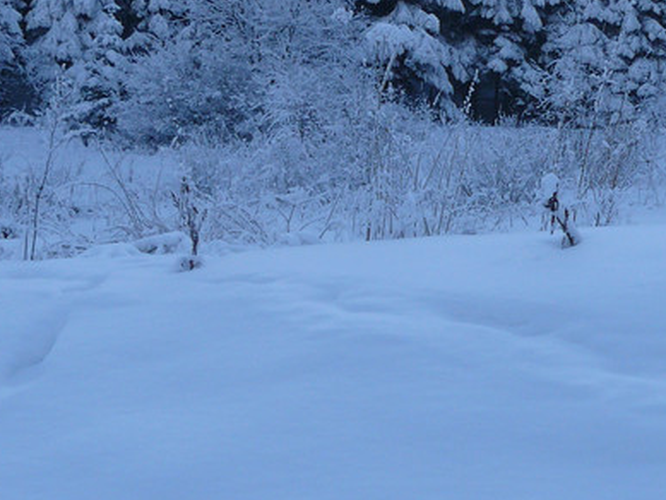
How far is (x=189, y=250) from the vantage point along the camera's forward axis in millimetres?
3833

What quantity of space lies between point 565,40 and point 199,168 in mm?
14639

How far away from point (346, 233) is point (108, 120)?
1598 centimetres

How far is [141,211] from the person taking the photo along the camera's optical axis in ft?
23.0

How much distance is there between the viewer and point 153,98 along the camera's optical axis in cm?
1724

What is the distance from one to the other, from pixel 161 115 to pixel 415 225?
12.4m

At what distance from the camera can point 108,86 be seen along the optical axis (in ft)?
67.3

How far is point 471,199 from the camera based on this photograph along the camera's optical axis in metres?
6.60

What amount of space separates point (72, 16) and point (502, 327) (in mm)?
21302

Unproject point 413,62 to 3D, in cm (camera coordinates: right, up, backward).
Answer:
(168, 386, -2101)

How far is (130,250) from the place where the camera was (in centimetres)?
393

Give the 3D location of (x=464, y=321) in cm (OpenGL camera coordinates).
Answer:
(36, -19, -276)

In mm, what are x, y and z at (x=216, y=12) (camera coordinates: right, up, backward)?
(-1918, 3978, -17410)

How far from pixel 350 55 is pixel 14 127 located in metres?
7.42

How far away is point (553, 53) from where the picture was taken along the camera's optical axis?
22.3 m

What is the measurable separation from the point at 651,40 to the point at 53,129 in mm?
17020

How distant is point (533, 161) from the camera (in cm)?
775

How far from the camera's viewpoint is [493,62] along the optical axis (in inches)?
880
